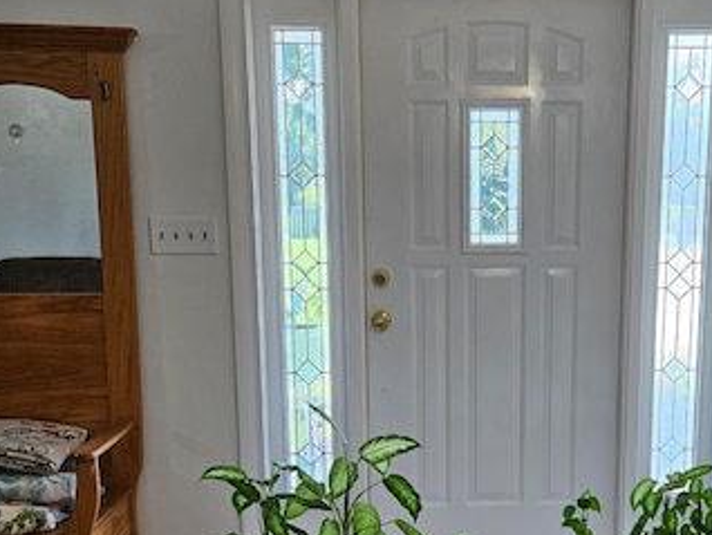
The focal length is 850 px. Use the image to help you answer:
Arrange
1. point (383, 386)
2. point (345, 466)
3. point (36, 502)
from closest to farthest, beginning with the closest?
1. point (345, 466)
2. point (36, 502)
3. point (383, 386)

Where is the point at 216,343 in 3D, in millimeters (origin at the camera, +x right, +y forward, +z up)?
(-402, 2590, -231)

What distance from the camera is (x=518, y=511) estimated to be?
2.63 meters

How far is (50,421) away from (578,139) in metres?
1.74

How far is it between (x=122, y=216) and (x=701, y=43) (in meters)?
1.75

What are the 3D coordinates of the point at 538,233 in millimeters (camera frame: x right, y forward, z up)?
(555, 2556, 102)

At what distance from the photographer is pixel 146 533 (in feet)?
8.73

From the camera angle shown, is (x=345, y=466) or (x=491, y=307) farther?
(x=491, y=307)

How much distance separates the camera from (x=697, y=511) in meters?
1.37

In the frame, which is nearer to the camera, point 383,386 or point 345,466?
point 345,466

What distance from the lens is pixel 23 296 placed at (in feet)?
8.48

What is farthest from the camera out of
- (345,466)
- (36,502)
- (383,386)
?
(383,386)

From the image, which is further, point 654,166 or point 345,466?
point 654,166

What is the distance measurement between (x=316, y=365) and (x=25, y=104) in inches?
42.2

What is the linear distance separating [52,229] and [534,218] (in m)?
1.38

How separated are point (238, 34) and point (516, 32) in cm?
79

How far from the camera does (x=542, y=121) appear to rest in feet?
8.32

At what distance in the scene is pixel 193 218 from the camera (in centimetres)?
257

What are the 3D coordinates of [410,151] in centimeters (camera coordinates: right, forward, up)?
(17, 258, 34)

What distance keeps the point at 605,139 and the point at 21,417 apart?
6.16ft

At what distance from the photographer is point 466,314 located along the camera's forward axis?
102 inches

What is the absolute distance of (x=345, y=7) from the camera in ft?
8.26

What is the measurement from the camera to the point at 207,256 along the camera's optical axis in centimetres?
258
